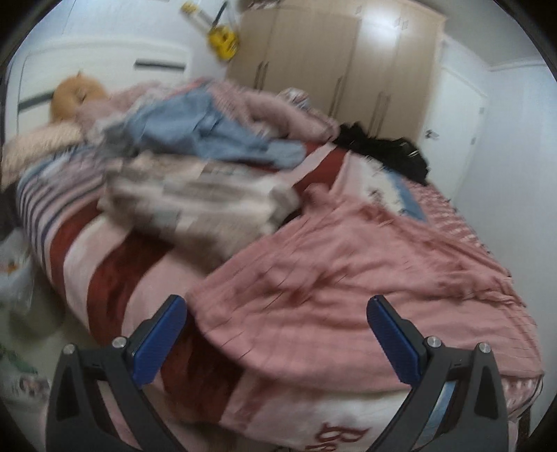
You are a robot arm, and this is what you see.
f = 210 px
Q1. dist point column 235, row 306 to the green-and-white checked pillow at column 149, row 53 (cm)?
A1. green-and-white checked pillow not visible

Q2. Along the viewing direction, how far away is point column 222, row 160 (cm)?
A2. 41.6

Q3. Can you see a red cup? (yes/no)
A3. no

Q4. At what distance from the camera does point column 209, row 361 appear (cm)?
A4. 14.5

Q5. How far does the camera sit from the grey patterned pillow at column 195, row 202 (cm)?
A5. 22.4

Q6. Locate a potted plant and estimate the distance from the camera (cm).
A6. not found

